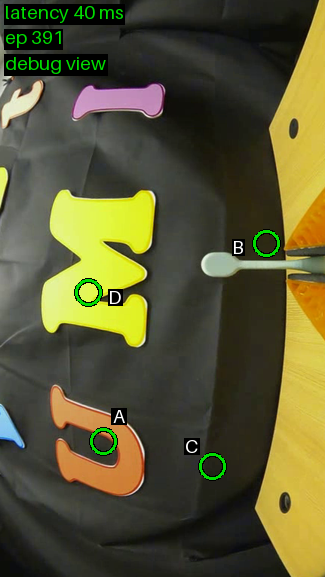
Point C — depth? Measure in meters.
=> Approximately 0.425 m.
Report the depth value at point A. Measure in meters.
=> Approximately 0.480 m.
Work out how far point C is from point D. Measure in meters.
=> Approximately 0.500 m.
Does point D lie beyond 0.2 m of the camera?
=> Yes.
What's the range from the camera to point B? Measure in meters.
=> Approximately 0.477 m.
